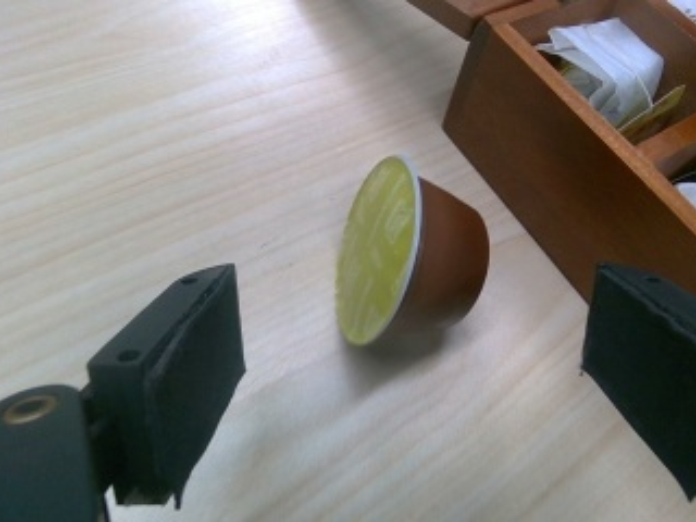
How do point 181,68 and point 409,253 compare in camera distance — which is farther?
point 181,68

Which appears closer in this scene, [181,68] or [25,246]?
[25,246]

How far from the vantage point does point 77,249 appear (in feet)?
0.509

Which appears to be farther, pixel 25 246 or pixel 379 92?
pixel 379 92

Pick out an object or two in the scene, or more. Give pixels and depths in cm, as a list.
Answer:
- yellow-green foil lid [407,259]: 11.1 cm

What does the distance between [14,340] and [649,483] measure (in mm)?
192

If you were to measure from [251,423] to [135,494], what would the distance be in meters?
0.069

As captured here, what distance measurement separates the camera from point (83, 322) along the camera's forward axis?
0.475ft

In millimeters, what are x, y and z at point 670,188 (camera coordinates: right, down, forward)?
(84, -19, 119)

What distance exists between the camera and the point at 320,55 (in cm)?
20.4

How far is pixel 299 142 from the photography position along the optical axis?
7.15 inches

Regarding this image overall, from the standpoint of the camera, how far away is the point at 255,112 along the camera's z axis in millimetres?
187

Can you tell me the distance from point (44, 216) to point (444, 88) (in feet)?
0.524

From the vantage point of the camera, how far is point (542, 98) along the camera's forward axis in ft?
0.453

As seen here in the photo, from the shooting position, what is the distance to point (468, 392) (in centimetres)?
14.4

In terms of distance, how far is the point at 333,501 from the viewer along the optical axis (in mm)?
128

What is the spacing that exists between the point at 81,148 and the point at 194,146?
39mm

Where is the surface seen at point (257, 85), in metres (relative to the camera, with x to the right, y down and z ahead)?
(-0.036, -0.071, 0.193)
